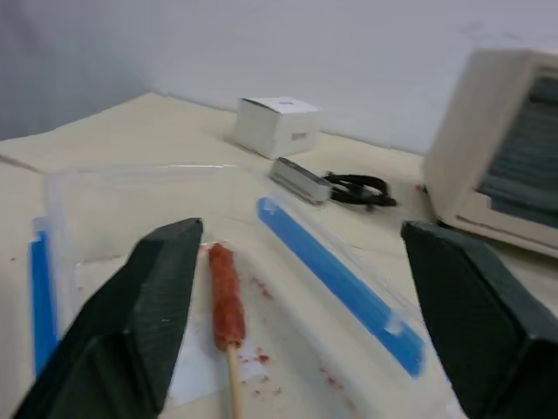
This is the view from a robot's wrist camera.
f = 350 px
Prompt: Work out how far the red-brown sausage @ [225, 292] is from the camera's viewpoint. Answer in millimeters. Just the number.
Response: 208

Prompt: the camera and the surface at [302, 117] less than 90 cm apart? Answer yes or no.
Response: Yes

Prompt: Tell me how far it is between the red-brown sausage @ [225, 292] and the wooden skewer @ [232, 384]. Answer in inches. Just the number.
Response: 2.2

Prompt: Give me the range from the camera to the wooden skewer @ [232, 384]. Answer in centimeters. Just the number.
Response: 16.4

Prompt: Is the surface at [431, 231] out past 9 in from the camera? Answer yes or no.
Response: No

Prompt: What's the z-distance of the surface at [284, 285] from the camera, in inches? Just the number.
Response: 9.4

